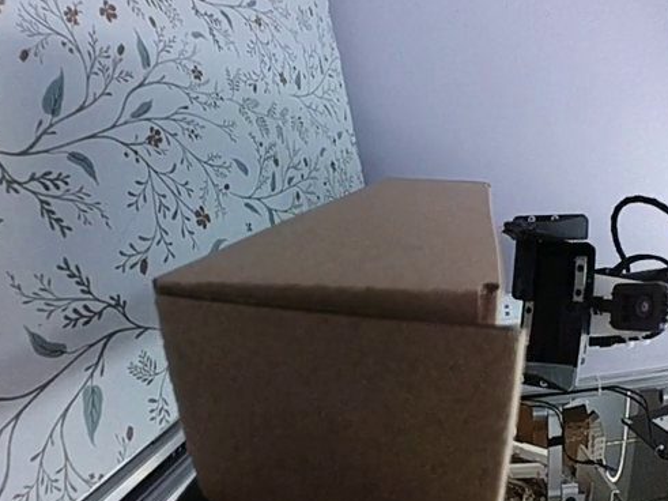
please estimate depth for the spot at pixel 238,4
Approx. 43.4 cm
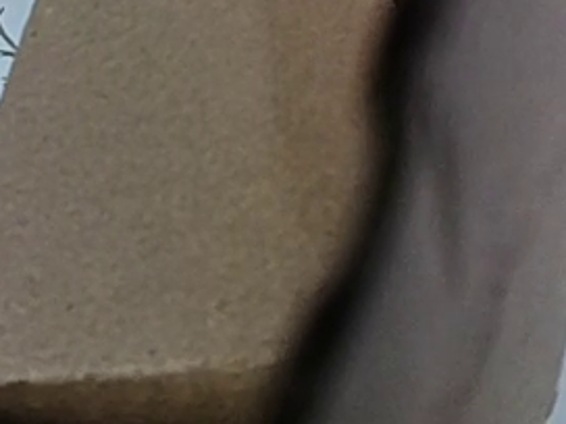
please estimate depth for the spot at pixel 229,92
Approx. 7.4 cm
